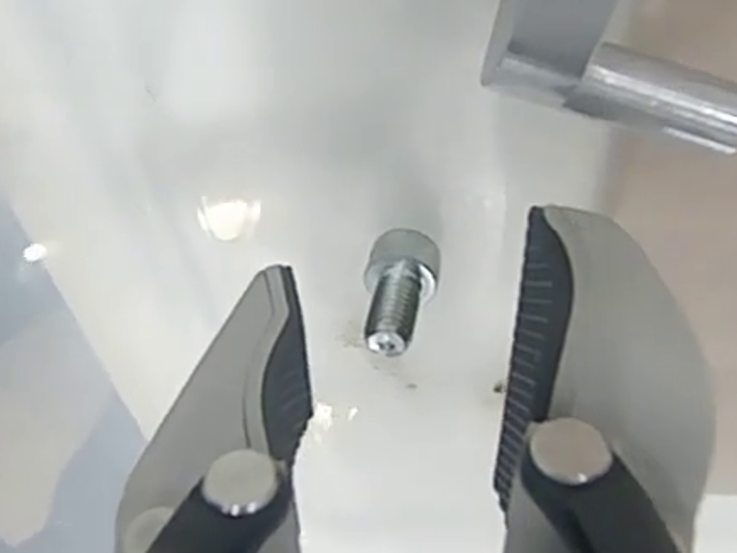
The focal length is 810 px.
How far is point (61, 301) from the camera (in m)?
0.153
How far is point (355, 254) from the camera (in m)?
0.141
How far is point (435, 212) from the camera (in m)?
0.133
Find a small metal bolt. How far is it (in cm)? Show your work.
Position in the image: (403, 257)
Opposite edges: (375, 353), (416, 232)
Span in the image = sqrt((416 - 375)^2 + (353 - 232)^2) = 128 px
Actual span ≈ 2.1 cm
Depth = focal length * actual span / span in the image = 810 * 2.1 / 128 = 13.3 cm
